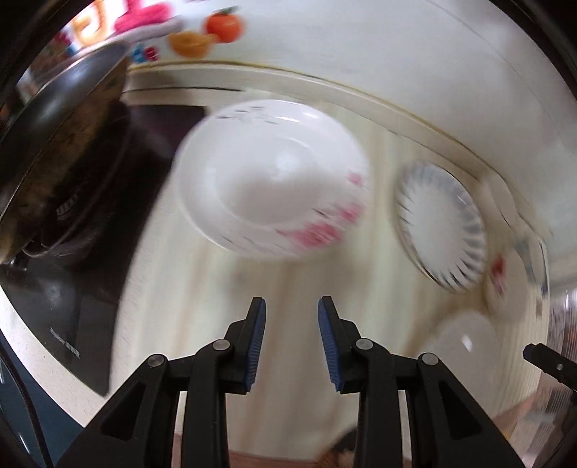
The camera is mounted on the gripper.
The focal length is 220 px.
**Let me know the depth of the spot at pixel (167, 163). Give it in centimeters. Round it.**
23 centimeters

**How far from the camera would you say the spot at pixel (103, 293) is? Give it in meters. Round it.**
0.17 meters

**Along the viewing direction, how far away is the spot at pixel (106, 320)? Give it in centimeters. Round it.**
16 centimeters

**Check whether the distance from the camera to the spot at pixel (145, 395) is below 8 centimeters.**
Yes

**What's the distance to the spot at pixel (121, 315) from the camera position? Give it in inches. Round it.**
7 inches

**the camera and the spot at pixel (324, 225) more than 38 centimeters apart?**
No

